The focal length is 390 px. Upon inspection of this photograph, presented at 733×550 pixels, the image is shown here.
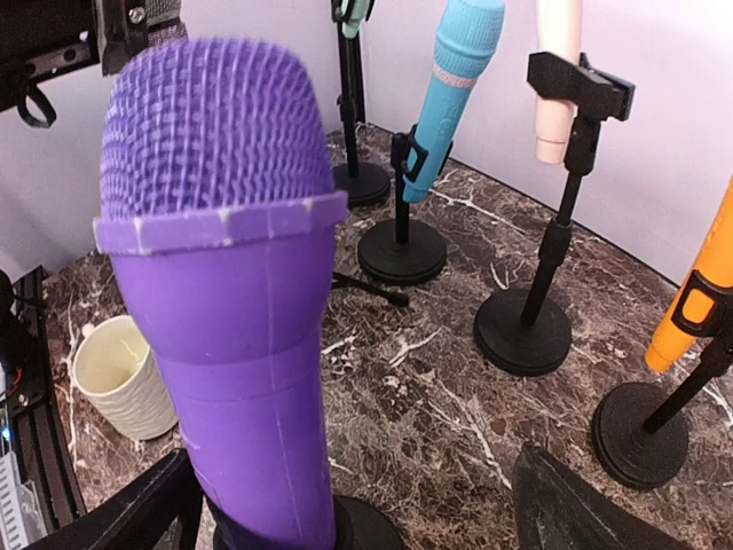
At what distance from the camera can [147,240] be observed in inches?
1.98

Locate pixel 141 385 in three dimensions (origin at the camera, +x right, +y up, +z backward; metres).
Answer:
(-0.185, -0.095, -0.295)

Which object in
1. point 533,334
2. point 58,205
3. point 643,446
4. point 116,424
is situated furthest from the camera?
point 58,205

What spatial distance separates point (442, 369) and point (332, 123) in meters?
0.641

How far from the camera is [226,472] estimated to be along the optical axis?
0.240ft

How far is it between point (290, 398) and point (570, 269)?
1.577 ft

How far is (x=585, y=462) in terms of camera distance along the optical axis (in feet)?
0.939

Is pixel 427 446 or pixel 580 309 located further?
pixel 580 309

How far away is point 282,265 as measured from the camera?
59mm

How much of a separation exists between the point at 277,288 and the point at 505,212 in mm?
548

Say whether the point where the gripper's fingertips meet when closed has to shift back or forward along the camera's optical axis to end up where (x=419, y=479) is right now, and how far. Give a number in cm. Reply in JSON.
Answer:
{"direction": "forward", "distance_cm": 20.5}

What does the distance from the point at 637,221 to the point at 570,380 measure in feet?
0.929

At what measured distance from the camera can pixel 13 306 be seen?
1.523 feet

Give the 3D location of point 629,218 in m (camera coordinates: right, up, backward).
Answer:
(0.394, 0.083, -0.467)

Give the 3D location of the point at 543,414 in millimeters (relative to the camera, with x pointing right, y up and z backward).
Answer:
(177, -131, -327)

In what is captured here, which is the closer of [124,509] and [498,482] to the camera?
[124,509]

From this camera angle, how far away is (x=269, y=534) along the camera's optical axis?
0.079 meters

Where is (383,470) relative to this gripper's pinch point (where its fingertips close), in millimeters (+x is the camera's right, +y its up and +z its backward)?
(23, -114, -213)

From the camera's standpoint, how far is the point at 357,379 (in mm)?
374

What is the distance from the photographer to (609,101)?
191mm

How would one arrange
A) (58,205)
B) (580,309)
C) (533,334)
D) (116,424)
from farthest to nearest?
(58,205) > (580,309) > (533,334) > (116,424)

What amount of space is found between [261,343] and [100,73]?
64.9cm

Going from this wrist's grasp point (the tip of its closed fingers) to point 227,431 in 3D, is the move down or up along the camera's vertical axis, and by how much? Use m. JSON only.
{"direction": "up", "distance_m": 0.022}

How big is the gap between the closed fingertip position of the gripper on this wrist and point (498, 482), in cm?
26.0

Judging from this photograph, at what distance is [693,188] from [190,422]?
56.8cm

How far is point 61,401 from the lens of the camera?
1.181 ft

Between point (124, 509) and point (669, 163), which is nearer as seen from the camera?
point (124, 509)
